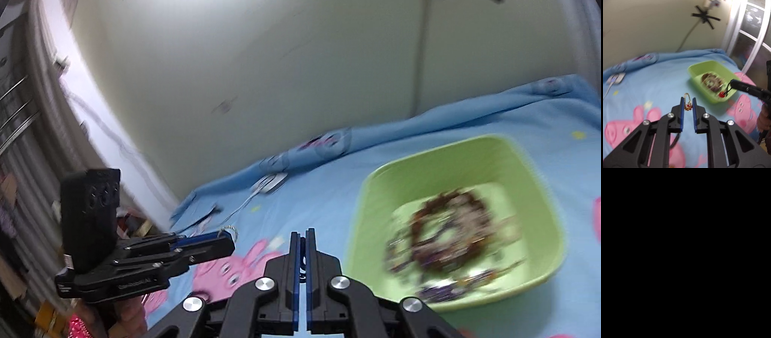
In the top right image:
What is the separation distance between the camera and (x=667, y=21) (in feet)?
0.843

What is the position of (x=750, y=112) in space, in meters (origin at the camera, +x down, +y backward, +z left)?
(0.118, -0.228, -0.254)

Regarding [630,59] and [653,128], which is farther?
[630,59]

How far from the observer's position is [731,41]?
1.659 feet

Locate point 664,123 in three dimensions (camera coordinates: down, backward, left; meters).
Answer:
(0.037, -0.067, 0.021)

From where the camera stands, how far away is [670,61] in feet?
1.168

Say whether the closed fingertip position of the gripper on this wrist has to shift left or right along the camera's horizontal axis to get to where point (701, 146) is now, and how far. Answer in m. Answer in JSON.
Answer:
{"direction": "right", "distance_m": 0.035}

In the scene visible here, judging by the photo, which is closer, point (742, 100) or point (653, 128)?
point (653, 128)

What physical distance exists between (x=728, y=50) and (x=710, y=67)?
1.266 ft

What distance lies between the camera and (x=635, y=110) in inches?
7.47

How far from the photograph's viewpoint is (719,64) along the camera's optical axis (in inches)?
13.25

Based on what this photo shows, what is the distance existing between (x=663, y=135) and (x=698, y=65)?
0.283 meters

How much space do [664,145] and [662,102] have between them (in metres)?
0.193

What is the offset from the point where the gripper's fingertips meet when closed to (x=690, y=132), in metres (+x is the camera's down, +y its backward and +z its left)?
(0.094, -0.045, -0.009)

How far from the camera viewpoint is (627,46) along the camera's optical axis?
23.4cm

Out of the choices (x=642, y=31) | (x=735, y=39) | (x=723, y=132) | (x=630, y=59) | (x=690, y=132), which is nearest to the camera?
(x=723, y=132)

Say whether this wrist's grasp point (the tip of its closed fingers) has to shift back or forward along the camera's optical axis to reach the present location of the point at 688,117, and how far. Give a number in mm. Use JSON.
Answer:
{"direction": "forward", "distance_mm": 76}

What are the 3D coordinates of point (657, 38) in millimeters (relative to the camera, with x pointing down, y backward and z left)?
(-202, -290, 132)

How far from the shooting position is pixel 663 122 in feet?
0.223

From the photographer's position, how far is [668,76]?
11.94 inches

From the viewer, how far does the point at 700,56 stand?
0.441m

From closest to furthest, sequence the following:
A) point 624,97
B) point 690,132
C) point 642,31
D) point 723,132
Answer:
point 723,132 → point 690,132 → point 624,97 → point 642,31

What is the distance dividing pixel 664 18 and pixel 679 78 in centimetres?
26.7

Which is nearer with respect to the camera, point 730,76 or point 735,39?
point 730,76

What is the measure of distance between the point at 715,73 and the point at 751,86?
0.241m

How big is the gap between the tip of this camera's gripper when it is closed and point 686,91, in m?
0.137

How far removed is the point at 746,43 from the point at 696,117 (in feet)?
2.097
